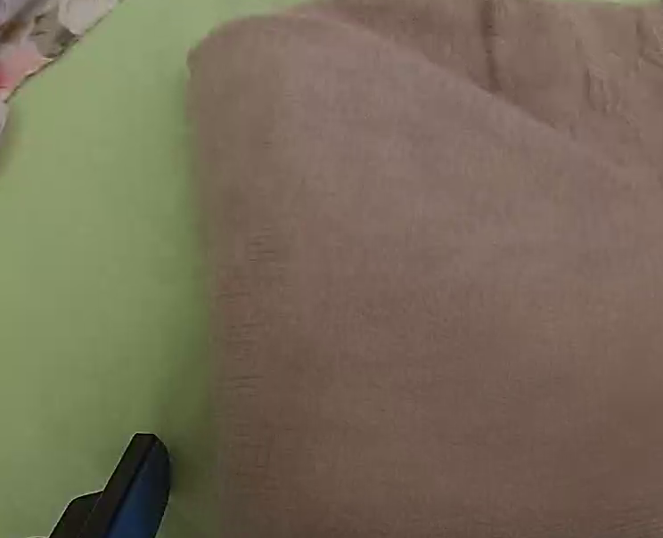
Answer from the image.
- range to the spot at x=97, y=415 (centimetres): 14
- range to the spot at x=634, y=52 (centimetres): 20
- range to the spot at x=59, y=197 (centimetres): 17
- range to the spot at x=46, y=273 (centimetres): 16
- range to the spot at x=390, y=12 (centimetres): 19
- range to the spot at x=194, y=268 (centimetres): 16
